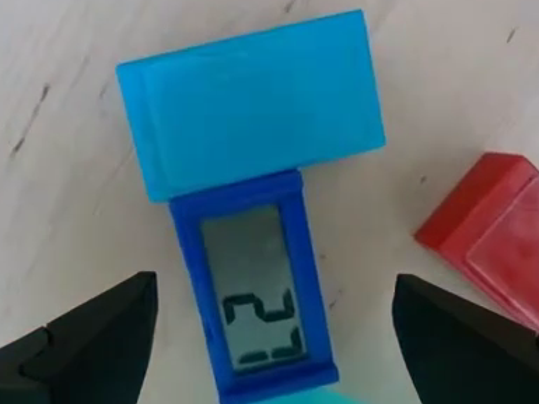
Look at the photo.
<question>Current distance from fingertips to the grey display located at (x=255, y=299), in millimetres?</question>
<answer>18 millimetres.</answer>
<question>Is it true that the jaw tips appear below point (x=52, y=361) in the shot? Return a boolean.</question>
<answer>False.</answer>
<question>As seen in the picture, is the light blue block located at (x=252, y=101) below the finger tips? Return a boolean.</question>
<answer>False.</answer>
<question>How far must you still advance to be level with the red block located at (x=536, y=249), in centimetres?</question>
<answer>1.9 centimetres.</answer>
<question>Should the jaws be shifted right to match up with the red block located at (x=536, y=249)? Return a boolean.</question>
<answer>True</answer>
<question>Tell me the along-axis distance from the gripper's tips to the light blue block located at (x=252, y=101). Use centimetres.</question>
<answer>1.7 centimetres.</answer>
